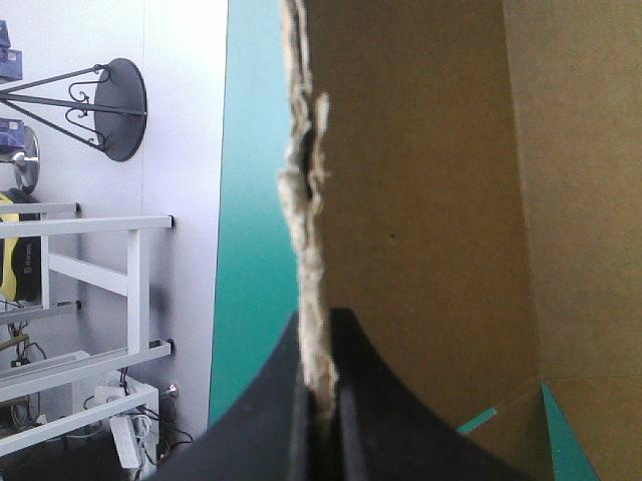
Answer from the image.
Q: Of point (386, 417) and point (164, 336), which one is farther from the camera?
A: point (164, 336)
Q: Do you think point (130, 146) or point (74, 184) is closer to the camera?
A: point (130, 146)
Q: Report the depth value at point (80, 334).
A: 324 centimetres
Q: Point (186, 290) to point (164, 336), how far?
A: 33 centimetres
